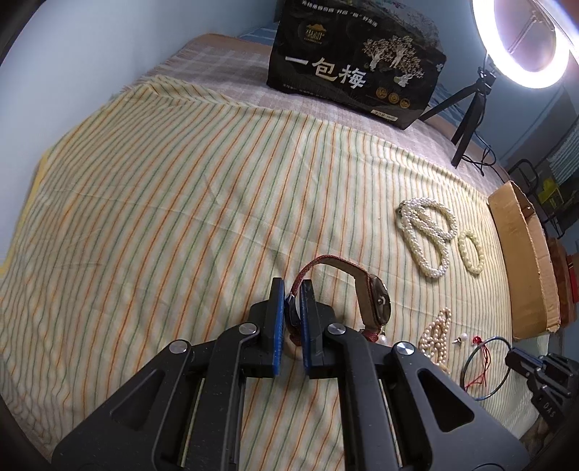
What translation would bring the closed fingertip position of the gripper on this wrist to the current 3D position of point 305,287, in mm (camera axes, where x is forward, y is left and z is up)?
(-18, -9, 5)

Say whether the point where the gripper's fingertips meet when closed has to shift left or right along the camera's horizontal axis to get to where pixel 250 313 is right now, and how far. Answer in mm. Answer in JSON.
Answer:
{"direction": "left", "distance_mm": 17}

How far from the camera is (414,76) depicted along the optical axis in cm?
22.6

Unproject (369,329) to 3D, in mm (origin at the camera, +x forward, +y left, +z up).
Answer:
(114, -46, -58)

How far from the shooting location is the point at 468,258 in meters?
0.20

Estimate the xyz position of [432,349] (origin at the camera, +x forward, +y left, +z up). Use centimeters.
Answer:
(14.0, -12.1, -10.3)

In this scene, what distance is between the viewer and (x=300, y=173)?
189 millimetres

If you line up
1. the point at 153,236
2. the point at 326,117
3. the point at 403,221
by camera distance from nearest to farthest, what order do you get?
the point at 153,236 < the point at 403,221 < the point at 326,117

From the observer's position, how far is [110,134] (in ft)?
0.51

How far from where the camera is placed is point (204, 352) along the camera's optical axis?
0.07m

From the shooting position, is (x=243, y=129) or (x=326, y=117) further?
(x=326, y=117)

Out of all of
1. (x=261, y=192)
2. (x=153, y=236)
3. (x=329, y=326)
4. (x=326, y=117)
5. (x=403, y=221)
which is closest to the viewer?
(x=329, y=326)

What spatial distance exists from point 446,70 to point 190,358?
6.269 ft

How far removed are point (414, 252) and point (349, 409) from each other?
16.8 centimetres

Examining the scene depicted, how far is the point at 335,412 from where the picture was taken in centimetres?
10.7

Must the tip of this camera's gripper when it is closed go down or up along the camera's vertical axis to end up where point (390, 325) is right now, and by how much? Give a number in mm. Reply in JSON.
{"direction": "down", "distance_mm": 38}

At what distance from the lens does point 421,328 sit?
14.9 cm

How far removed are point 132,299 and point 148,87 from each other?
0.784 feet

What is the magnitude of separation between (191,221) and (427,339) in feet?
0.68

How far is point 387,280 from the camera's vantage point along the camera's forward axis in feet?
0.53

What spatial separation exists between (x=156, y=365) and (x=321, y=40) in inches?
12.91

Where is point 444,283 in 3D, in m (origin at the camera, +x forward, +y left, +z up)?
(0.176, -0.152, -0.054)

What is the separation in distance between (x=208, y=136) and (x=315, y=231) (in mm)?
129

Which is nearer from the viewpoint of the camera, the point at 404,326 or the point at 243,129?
the point at 404,326

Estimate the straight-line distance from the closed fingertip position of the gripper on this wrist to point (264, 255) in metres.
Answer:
0.03

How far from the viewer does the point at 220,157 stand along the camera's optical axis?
0.17 metres

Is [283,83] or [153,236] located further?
[283,83]
